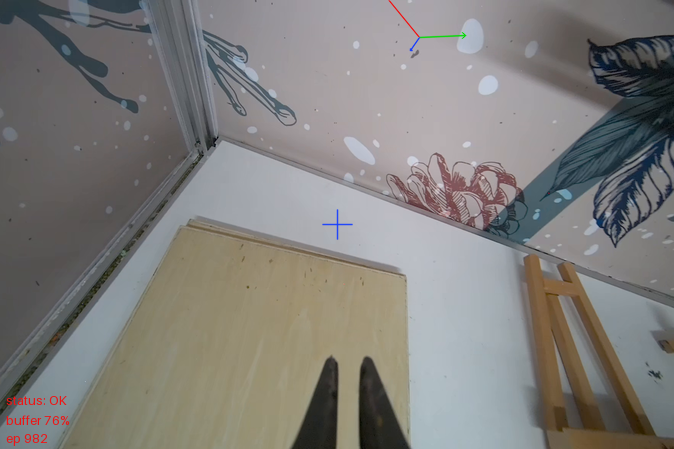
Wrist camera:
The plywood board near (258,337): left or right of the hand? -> left
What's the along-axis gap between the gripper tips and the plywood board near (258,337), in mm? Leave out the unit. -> 136
